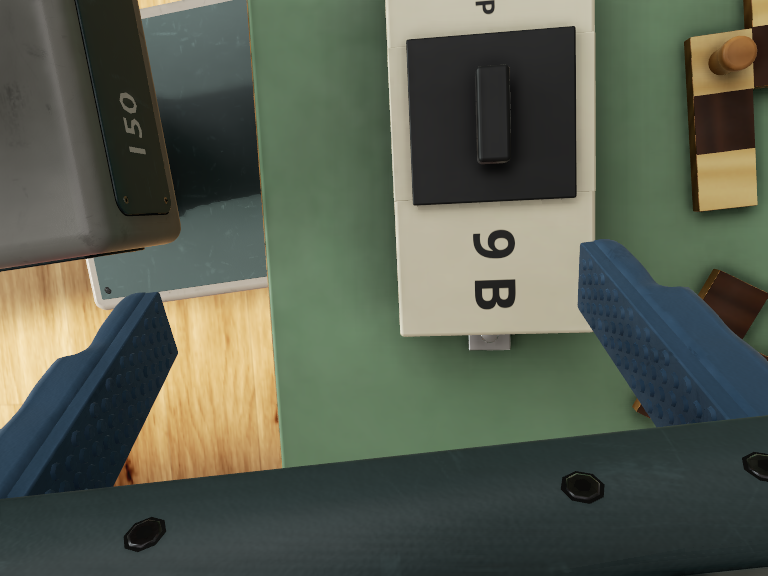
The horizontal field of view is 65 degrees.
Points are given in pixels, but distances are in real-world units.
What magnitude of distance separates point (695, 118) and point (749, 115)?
2.6cm

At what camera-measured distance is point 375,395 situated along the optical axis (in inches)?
14.30

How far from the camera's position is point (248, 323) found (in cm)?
118.5

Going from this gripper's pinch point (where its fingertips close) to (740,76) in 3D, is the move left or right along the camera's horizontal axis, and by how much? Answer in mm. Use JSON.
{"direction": "right", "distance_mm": 185}

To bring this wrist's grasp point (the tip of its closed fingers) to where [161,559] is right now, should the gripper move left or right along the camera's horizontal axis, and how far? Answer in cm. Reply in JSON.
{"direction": "left", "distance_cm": 2.1}

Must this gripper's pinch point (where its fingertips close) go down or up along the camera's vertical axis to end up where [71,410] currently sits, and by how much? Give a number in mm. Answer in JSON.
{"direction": "down", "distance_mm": 21}

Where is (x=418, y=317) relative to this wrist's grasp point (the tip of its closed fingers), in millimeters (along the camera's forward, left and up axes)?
(127, -20, -11)

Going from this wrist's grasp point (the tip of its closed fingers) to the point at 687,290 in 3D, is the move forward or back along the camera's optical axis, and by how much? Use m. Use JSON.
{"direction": "back", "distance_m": 0.035}

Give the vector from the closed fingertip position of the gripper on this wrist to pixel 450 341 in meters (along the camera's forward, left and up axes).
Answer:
(0.190, -0.042, -0.028)

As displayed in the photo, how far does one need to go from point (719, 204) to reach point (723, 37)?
0.276 feet

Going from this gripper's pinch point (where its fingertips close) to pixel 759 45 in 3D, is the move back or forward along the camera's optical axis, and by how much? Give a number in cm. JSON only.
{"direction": "forward", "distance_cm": 14.2}

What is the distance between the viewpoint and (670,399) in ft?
0.369

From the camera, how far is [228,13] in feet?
2.826

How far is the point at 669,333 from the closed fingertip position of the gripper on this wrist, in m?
0.075

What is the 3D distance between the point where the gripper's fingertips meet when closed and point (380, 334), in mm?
195

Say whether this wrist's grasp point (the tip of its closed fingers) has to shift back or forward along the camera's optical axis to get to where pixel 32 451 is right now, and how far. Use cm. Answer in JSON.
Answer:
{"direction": "back", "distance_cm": 5.9}

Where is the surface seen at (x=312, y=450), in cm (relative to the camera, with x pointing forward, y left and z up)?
(37.3, 4.4, -10.0)

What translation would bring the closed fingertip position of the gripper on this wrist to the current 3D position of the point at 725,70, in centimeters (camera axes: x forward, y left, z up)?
(13.6, -17.2, 11.1)

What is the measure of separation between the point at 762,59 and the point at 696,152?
5.4 cm

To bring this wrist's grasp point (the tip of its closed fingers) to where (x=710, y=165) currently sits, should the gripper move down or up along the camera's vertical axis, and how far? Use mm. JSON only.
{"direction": "up", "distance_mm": 67}
